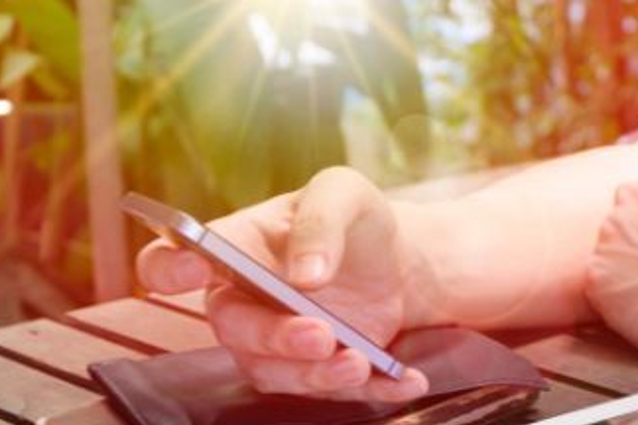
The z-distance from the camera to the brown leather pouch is 4.1 feet.
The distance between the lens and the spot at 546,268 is 4.7 feet.
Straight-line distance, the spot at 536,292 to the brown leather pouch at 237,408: 0.8 feet.
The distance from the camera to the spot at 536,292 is 4.7 feet.
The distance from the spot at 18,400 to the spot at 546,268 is 0.9 feet.
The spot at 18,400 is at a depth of 4.4 feet.
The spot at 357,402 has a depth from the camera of 4.1 feet.
